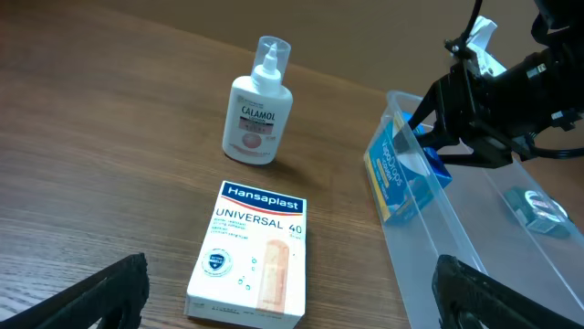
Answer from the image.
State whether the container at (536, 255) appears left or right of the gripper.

right

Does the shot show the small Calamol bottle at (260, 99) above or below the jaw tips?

above

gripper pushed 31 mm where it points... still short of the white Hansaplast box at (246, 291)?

yes

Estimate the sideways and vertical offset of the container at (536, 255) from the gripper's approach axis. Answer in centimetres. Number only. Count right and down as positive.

(23.5, 13.0)

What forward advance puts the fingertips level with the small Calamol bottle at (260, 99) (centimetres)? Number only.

21.5

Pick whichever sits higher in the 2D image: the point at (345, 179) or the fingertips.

the point at (345, 179)

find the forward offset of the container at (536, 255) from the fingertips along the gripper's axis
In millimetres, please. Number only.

145

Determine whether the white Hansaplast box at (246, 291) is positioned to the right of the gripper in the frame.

no

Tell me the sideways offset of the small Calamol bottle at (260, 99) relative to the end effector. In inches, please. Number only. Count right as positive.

-1.2

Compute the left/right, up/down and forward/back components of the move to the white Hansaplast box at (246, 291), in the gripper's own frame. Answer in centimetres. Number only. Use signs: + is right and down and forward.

(-3.1, 9.5, 7.3)

